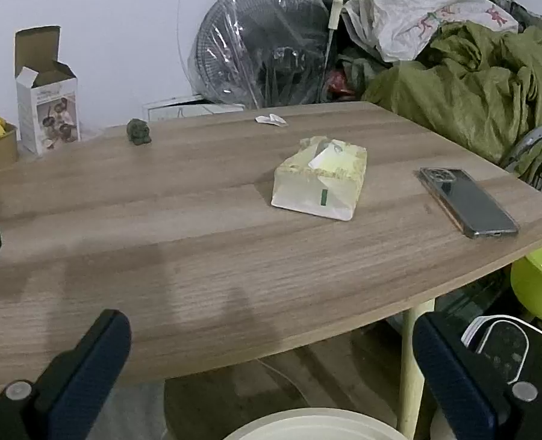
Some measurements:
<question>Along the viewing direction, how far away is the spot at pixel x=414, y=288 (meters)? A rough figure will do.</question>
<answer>Approx. 0.30 meters</answer>
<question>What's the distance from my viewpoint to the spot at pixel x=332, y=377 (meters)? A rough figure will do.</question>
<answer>Approx. 1.02 meters</answer>
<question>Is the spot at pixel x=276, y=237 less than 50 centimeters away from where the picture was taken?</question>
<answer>Yes</answer>
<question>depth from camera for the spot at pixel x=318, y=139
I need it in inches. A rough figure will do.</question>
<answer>Approx. 17 inches</answer>
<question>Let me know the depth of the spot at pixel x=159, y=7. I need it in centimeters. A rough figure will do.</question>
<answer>Approx. 81 centimeters</answer>
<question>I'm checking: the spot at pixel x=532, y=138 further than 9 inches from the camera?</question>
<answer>Yes</answer>
